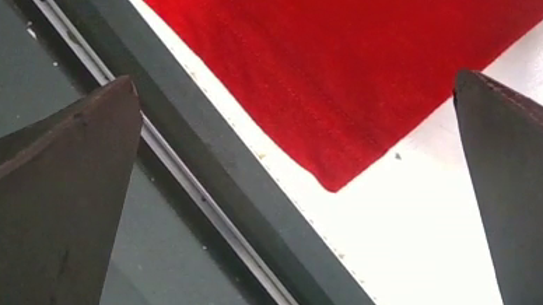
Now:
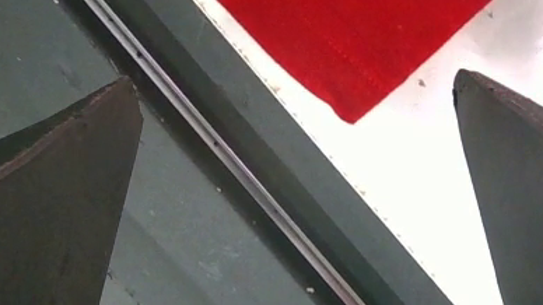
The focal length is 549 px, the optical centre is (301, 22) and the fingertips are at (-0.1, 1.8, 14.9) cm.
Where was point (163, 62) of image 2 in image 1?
[153, 119]
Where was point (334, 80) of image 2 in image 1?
[318, 151]
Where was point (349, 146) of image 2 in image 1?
[331, 215]
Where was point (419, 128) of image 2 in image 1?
[397, 198]
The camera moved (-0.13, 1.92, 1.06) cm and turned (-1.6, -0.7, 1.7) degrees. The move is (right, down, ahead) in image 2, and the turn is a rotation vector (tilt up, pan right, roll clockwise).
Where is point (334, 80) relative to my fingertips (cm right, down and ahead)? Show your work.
In image 1: (318, 151)
Lens distortion: small
Without the rotation = (318, 151) rotated by (1.6, 0.7, -1.7) degrees = (328, 134)
Parallax in y = 134 - 80 = 54 px
Pixels from centre = 134 - 22 = 112 px
Depth = (focal length * move down - pixels from centre * move ahead) / parallax = (549 * 1.92 - 112 * 1.06) / 54 = (1054.08 - 118.72) / 54 = 935.36 / 54 = 17.3 cm
Right of the camera = (x - centre x) * depth / focal length = (334 - 301) * 17.3 / 549 = 1.0 cm
Down from the camera = (y - centre y) * depth / focal length = (80 - 22) * 17.3 / 549 = 1.8 cm
From the fingertips = (right, down, depth) - fingertips = (1.0, 1.8, 17.3) - (-0.1, 1.8, 14.9) = (1.1, 0.0, 2.4) cm
Between the fingers? maybe
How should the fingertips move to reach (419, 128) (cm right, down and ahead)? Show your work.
In image 1: (397, 198)
Lens distortion: small
Without the rotation = (397, 198) rotated by (1.6, 0.7, -1.7) degrees = (408, 179)
Parallax in y = 179 - 128 = 51 px
Pixels from centre = 179 - 22 = 157 px
Depth = (focal length * move down - pixels from centre * move ahead) / parallax = (549 * 1.92 - 157 * 1.06) / 51 = (1054.08 - 166.42) / 51 = 887.66 / 51 = 17.4 cm
Right of the camera = (x - centre x) * depth / focal length = (419 - 301) * 17.4 / 549 = 3.7 cm
Down from the camera = (y - centre y) * depth / focal length = (128 - 22) * 17.4 / 549 = 3.4 cm
From the fingertips = (right, down, depth) - fingertips = (3.7, 3.4, 17.4) - (-0.1, 1.8, 14.9) = (3.8, 1.6, 2.5) cm
Between the fingers? no
